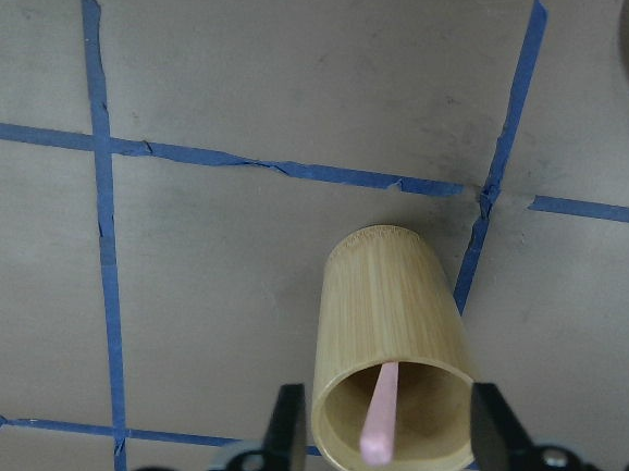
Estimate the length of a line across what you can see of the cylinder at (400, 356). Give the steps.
Real span ≈ 7.2 cm
Edge pixels: (316, 356), (469, 356)
Apparent span = 469 - 316 = 153 px
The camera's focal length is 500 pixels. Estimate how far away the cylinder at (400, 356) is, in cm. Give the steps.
Distance = focal length · real span / apparent span = 500 · 7.2 / 153 = 23.5 cm
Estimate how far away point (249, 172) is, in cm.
30.5
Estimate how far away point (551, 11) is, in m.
0.267
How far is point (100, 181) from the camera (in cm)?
30.6
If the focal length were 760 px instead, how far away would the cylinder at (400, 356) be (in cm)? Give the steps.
Distance = focal length · real span / apparent span = 760 · 7.2 / 153 = 35.8 cm
